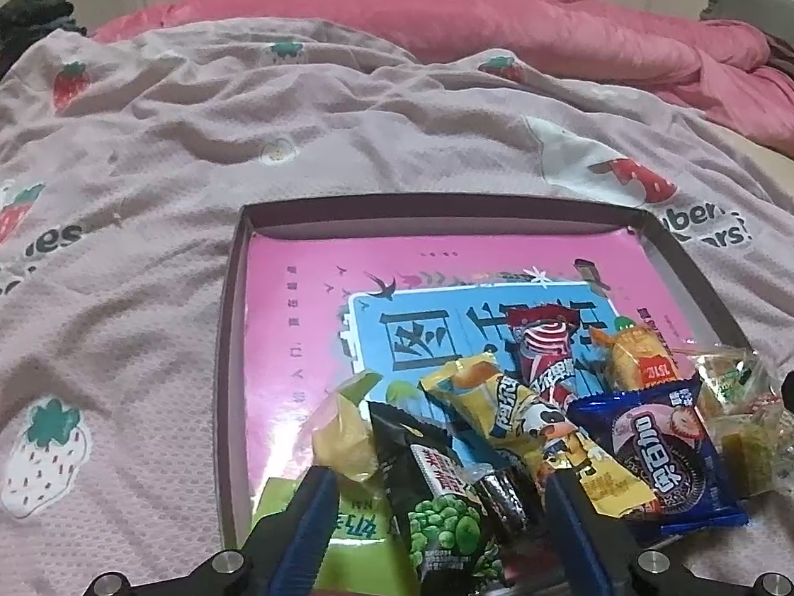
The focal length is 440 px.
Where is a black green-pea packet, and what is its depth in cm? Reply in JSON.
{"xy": [445, 531], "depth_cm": 12.5}
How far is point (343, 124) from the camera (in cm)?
32.8
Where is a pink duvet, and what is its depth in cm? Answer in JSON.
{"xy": [445, 16], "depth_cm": 48.8}
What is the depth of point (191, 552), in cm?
14.2
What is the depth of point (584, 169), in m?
0.359
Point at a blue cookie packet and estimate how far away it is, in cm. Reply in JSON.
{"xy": [653, 432], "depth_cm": 16.5}
